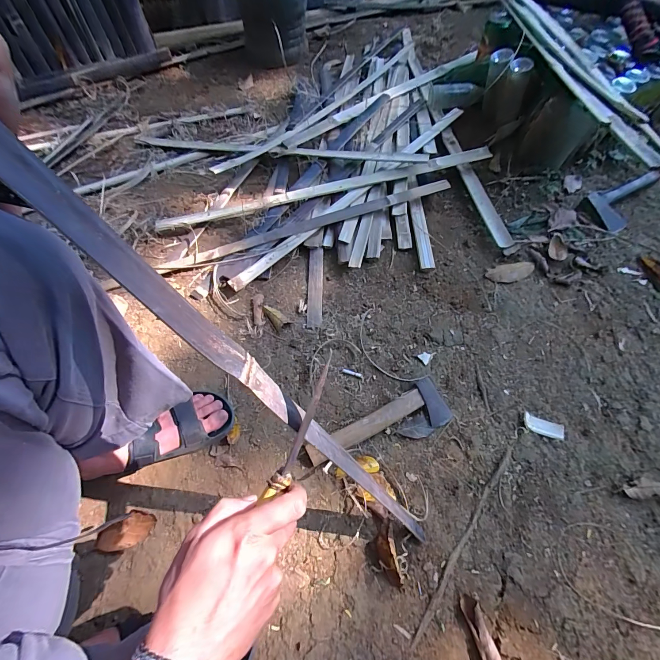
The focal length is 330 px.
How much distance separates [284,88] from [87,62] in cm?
75.0

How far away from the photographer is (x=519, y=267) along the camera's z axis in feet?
2.637

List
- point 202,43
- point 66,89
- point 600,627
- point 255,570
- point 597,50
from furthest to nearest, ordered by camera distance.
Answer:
point 202,43
point 66,89
point 597,50
point 600,627
point 255,570

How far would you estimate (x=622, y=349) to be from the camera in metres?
0.712

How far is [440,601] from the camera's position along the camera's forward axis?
482 mm

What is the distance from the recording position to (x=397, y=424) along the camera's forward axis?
2.020 ft

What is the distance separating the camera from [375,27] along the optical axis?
1.477 meters

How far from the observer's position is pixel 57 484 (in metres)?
0.355

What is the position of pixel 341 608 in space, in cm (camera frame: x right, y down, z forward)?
(1.6, 41.6, 47.8)

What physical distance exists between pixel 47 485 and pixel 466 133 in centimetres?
130.2

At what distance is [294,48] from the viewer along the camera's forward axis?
127.2 centimetres

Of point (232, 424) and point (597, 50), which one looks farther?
point (597, 50)

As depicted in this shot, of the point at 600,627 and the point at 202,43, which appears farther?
the point at 202,43

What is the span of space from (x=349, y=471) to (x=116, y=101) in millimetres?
1499

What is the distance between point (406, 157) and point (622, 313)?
2.105 ft

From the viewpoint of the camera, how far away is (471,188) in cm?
91.5

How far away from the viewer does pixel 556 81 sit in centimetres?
90.9

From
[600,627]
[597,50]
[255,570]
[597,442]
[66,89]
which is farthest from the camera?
[66,89]

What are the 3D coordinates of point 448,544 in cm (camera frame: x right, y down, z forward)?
(19.0, 34.5, 52.0)

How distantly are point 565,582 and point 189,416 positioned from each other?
648 mm

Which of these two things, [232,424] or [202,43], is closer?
[232,424]

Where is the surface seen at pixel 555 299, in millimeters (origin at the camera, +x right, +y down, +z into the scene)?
(521, -69, 772)

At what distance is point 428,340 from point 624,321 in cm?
45.5
